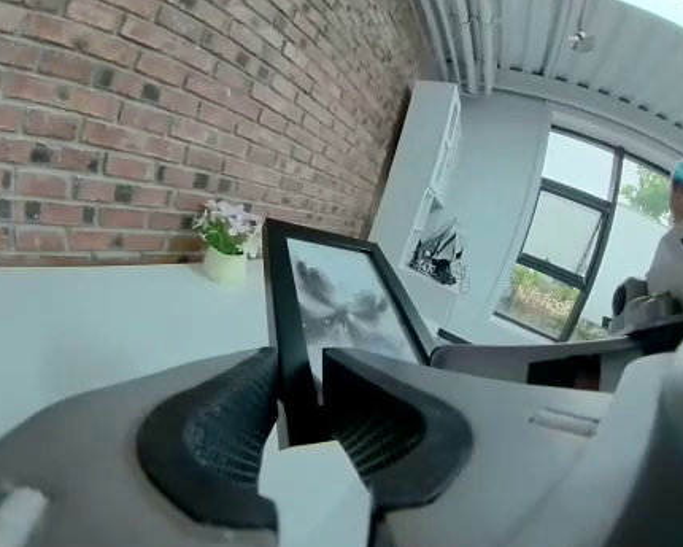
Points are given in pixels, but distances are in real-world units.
From pixel (432, 51) to pixel (429, 221) it is 1.50 meters.
From pixel (281, 404) to pixel (240, 116) it is 0.67 meters.
From pixel (293, 170) to pixel (490, 191) it is 2.08 meters.
